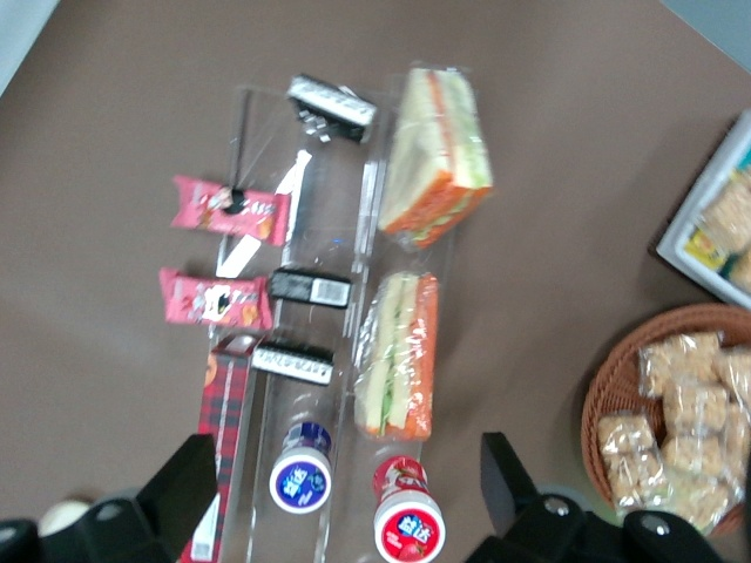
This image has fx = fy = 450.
[request] What left-right shift would put the TCP in line with the sandwich near [439, 176]?
[reply] 4.7 cm to the right.
[request] How far should the end effector advance along its axis to be level with the sandwich near [439, 176]?
[reply] Roughly 15.3 cm.
[request] What is the up/down distance the TCP must travel in the tool frame to align with the sandwich near [439, 176]?
[reply] 10.3 cm up.
